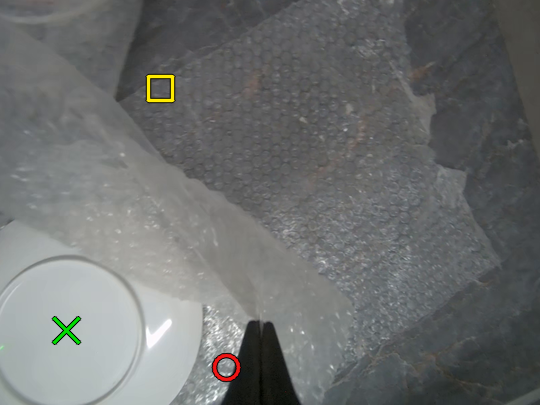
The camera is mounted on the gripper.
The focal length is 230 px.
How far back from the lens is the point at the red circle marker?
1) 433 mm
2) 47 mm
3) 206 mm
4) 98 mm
3) 206 mm
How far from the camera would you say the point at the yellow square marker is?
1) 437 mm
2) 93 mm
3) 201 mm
3) 201 mm
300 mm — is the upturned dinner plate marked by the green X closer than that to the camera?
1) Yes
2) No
1) Yes
